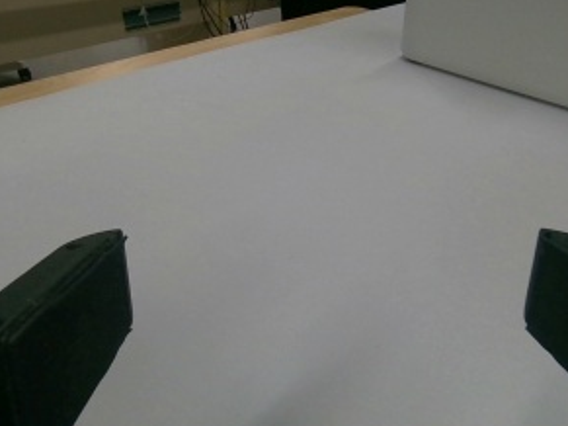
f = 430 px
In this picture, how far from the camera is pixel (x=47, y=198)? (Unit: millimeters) about 240 millimetres
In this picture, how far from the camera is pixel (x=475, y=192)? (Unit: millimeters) about 258 millimetres
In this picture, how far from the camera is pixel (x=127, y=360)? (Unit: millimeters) about 160 millimetres
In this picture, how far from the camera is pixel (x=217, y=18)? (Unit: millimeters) about 1614 millimetres
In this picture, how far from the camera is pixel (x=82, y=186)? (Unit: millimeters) about 250 millimetres
